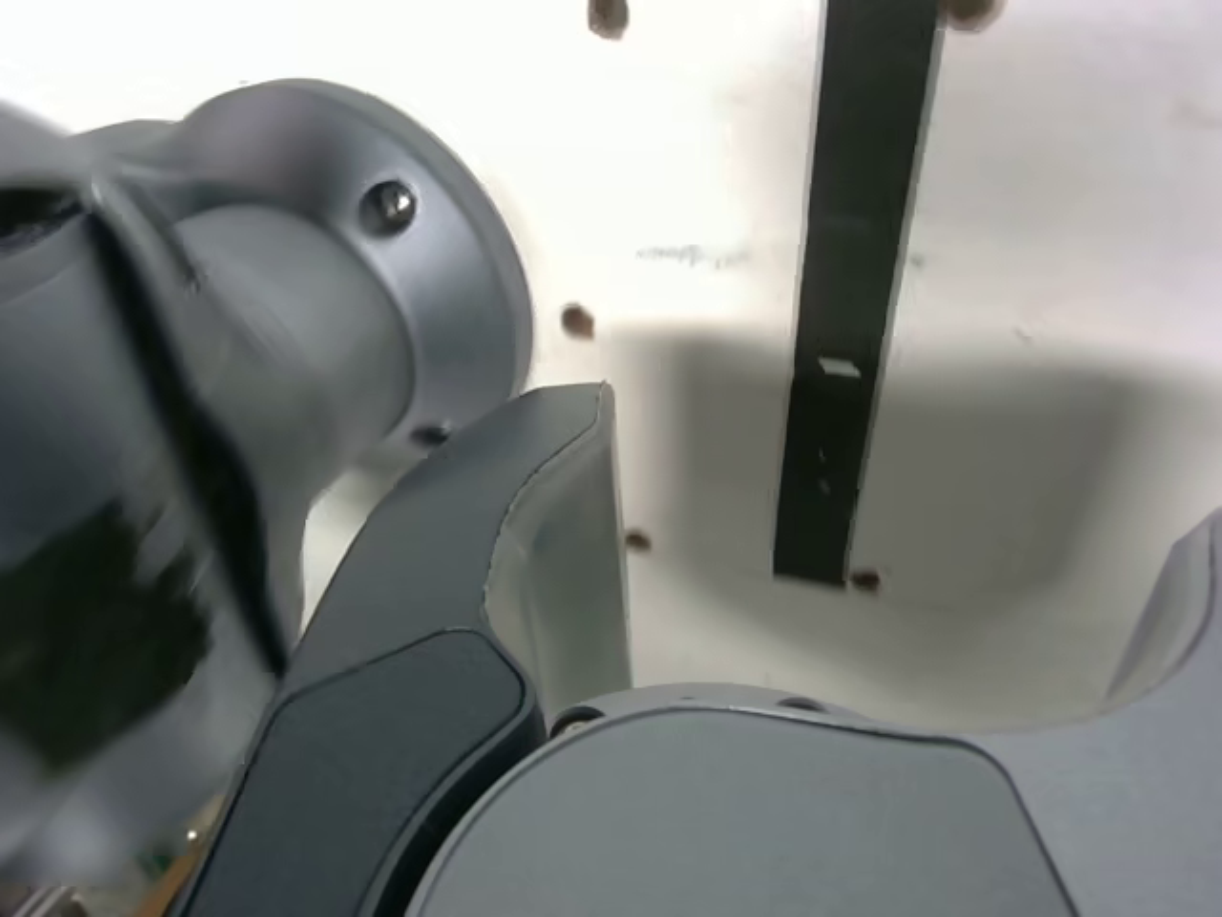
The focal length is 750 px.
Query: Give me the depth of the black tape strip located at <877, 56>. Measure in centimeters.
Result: In this image, the depth of the black tape strip located at <877, 56> is roughly 13.2 cm.
